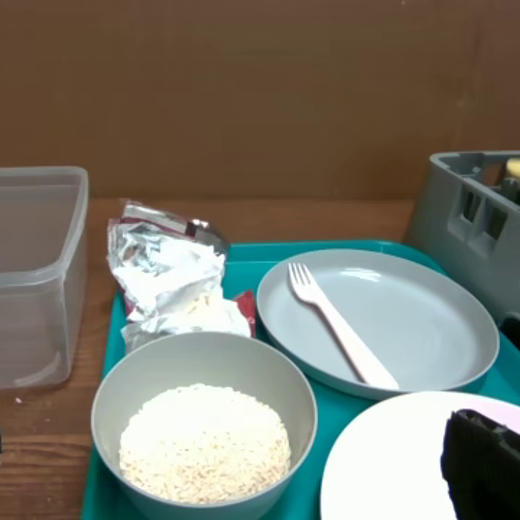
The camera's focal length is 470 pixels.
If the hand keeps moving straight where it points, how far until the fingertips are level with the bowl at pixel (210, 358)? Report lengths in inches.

6.8

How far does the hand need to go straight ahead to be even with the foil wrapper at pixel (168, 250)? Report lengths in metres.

0.282

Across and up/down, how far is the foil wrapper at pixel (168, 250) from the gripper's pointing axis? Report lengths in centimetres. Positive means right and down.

[-4.6, 9.0]

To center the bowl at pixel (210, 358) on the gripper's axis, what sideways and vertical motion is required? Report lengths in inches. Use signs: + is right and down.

[-0.3, 4.6]

